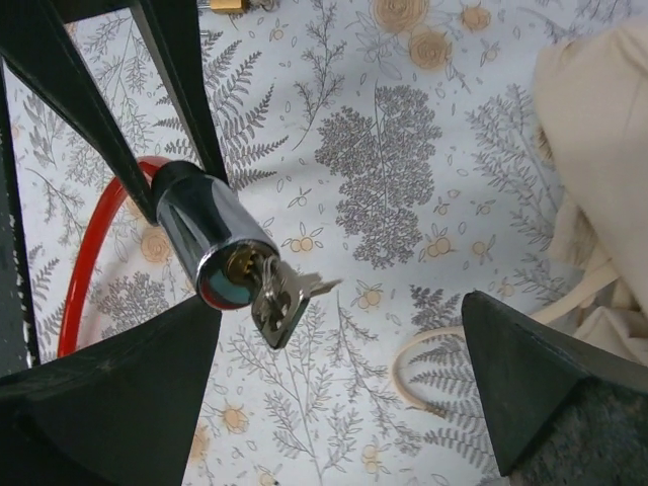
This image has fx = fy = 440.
Which object has the greater depth, point (18,58) or point (30,449)?
point (18,58)
Hey, which is nearer the camera, point (353,23) or point (503,404)?
point (503,404)
Give me the depth of point (335,398). (in centimeters) Just the number.
30.4
Under 80 cm from the camera, point (122,35)?
yep
Tell me how far into the scene point (324,265) sits, measured from the camera. (in centimeters) Just the number.
31.4
Please give distance of point (503,404) from point (30,449). (in centimeters) Just the number.
10.0
